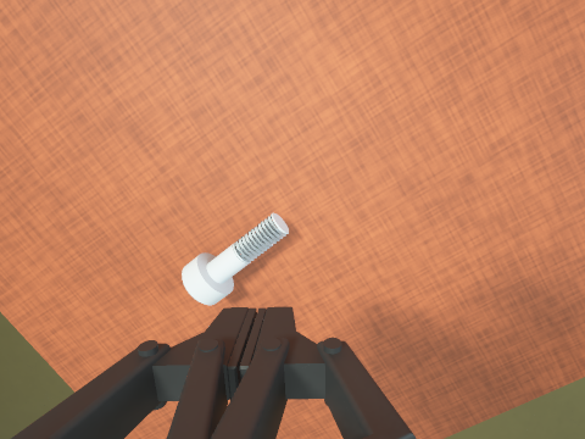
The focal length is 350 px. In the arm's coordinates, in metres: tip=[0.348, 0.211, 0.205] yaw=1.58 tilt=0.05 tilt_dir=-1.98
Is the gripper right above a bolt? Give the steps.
Bolt: pixel (216, 272)
Where the gripper would land: (297, 222)
Gap right in the image: about -0.047 m
Gap up in the image: about -0.025 m
Image right, in the arm's axes = (cos(yaw), sin(yaw)) = (cos(1.58), sin(1.58)) = (-0.009, 1.000)
Image up, in the arm's axes = (-sin(yaw), cos(yaw)) = (-1.000, -0.009)
Move = gap right * image right + gap up * image up = -0.047 * (-0.009, 1.000) + (-0.025) * (-1.000, -0.009) = (0.025, -0.047) m
Goal = tip + move = (0.348, 0.211) + (0.025, -0.047) = (0.373, 0.164) m
Length of the move = sqrt(0.025^2 + (-0.047)^2) = 0.053 m
Lined up (within 0.02 m)? 0.053 >= 0.02, so no
